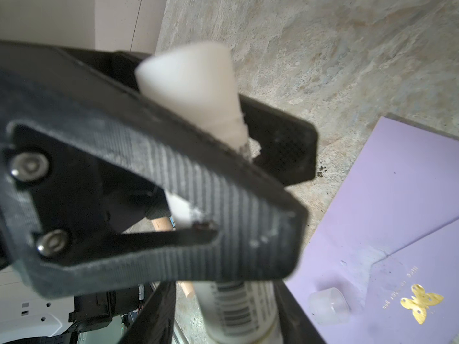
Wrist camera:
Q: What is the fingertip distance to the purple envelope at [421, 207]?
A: 18.1cm
